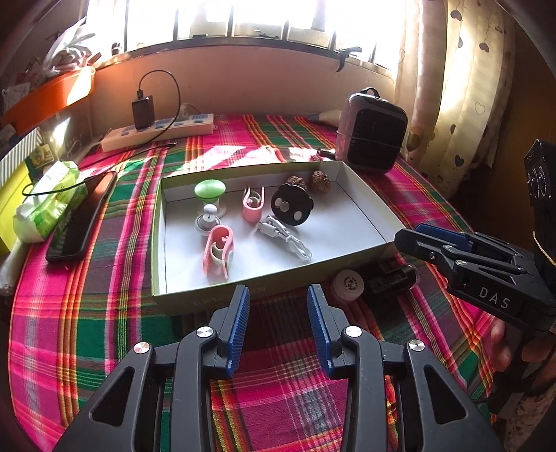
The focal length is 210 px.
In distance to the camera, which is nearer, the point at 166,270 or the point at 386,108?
the point at 166,270

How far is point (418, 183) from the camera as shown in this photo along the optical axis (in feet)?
1.214

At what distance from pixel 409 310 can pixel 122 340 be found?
0.262 metres

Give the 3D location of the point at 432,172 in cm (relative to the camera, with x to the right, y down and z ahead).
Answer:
(67.1, -27.7, 72.6)

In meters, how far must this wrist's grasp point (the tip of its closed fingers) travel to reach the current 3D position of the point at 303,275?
0.039

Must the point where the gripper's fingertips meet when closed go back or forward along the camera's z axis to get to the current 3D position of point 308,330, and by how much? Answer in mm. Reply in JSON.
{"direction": "forward", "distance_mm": 26}

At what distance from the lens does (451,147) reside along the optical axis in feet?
1.948

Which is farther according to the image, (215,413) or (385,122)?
(385,122)

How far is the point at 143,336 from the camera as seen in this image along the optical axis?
0.131m

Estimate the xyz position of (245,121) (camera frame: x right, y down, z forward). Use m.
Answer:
(-0.076, -0.272, 0.451)

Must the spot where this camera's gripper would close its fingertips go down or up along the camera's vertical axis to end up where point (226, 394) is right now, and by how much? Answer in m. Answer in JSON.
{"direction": "down", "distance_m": 0.074}

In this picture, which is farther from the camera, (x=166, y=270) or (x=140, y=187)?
(x=140, y=187)

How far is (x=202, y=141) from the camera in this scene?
354mm

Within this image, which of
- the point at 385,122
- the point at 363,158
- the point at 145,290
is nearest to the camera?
the point at 145,290

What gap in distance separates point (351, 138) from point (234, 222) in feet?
0.727

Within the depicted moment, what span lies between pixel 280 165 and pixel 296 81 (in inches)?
15.32

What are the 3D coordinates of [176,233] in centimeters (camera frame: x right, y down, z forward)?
(-10.4, -0.4, 20.2)

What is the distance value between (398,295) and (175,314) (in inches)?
8.12

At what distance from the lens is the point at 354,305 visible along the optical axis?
0.177 m

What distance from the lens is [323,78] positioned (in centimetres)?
46.3

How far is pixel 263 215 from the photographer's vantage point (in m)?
0.234

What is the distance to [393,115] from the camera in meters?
0.262

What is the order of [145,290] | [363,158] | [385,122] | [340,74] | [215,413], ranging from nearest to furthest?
[215,413] < [145,290] < [385,122] < [363,158] < [340,74]

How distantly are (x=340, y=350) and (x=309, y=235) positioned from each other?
159 millimetres

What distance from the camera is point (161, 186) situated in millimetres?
210

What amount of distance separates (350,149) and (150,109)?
0.396m

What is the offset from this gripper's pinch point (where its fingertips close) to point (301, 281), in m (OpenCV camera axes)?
(0.020, 0.001, 0.041)
